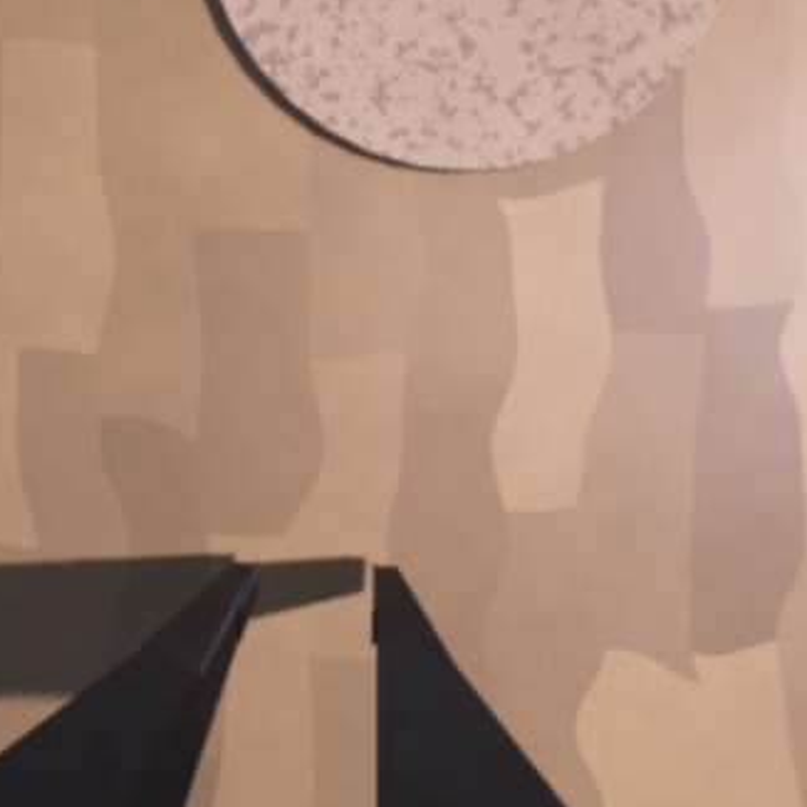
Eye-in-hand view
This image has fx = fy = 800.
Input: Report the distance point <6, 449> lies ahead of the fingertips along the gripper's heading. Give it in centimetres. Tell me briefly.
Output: Approx. 0.6 cm.
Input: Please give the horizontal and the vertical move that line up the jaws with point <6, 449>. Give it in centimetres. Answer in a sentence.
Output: Shift it 6.2 cm to the left and 2.4 cm up.
